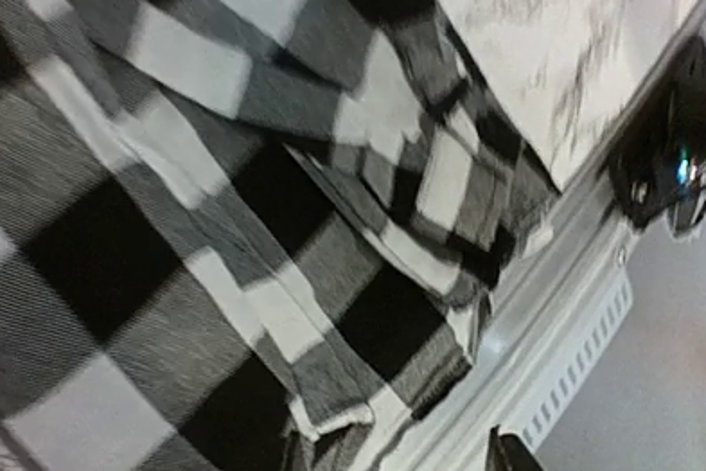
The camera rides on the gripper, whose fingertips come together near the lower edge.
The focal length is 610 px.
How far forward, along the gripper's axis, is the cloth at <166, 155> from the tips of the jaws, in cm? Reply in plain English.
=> Close to 11.0cm.
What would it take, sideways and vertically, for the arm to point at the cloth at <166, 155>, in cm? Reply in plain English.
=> Adjust 7.5cm to the left and 0.6cm up.
